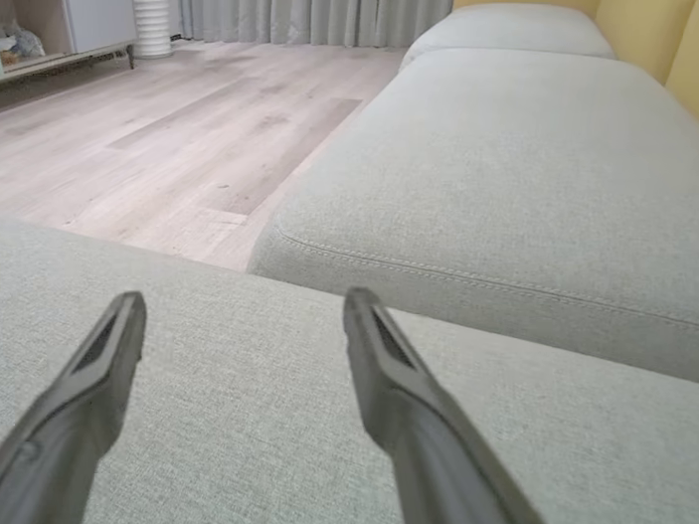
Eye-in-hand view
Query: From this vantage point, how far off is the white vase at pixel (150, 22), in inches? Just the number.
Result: 114.8
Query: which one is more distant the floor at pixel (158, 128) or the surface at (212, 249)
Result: floor at pixel (158, 128)
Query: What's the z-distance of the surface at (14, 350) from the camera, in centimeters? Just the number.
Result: 27.2
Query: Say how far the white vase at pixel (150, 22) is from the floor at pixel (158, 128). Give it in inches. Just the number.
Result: 60.3
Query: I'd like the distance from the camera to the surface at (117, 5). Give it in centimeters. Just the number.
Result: 251.2
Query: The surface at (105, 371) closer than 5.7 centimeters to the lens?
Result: no
